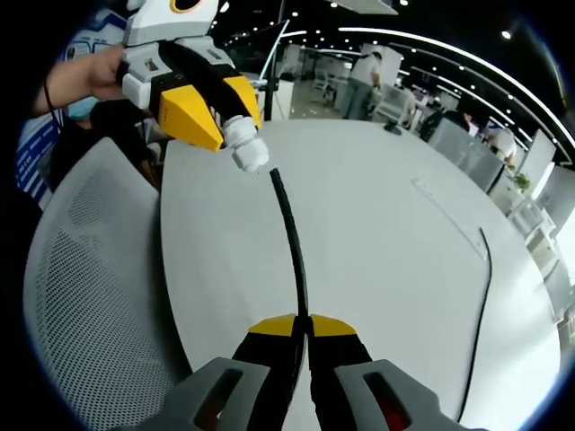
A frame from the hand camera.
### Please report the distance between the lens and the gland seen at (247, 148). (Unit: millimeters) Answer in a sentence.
The camera sees the gland seen at (247, 148) at a depth of 94 mm.

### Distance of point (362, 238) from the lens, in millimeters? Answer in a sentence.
From the viewpoint of this photo, point (362, 238) is 284 mm away.

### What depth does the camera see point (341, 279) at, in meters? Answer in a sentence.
Point (341, 279) appears at a camera distance of 0.232 m.

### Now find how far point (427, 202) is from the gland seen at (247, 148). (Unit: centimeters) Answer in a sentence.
The gland seen at (247, 148) and point (427, 202) are 46.2 cm apart.

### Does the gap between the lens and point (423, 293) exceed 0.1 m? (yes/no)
Yes

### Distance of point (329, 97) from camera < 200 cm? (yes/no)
No

